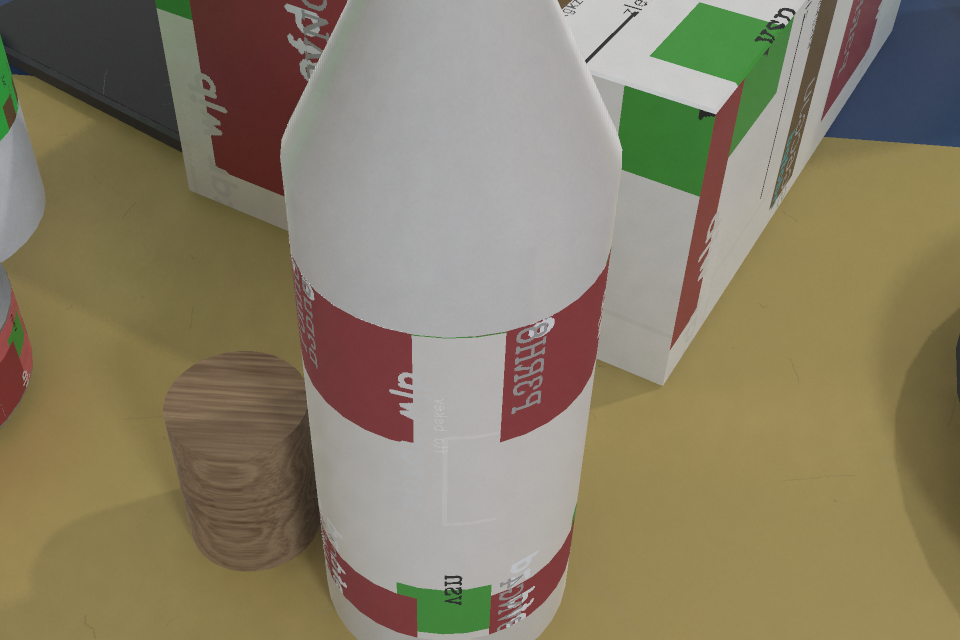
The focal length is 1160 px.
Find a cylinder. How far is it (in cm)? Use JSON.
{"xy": [244, 459], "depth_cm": 27.4}
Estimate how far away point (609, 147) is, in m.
0.21
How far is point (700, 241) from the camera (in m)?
0.33
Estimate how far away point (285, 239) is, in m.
0.40
